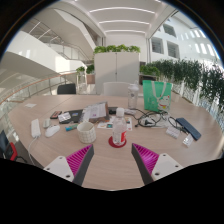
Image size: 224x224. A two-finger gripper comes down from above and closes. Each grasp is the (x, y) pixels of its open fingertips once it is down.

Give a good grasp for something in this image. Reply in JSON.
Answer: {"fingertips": [[115, 113], [125, 118]]}

